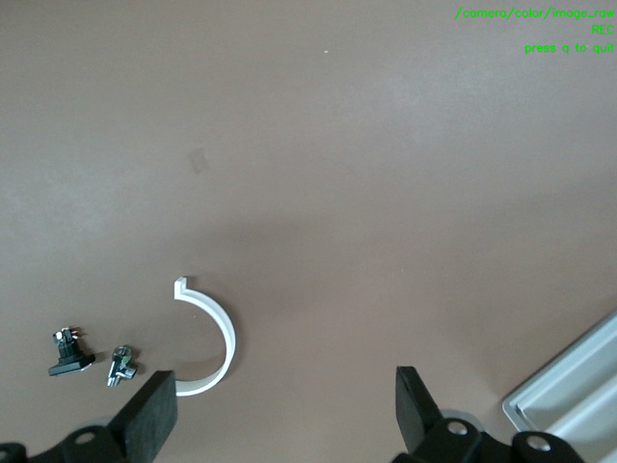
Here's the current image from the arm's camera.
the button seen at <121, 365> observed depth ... 54.7 centimeters
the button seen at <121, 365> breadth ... 3.7 centimeters
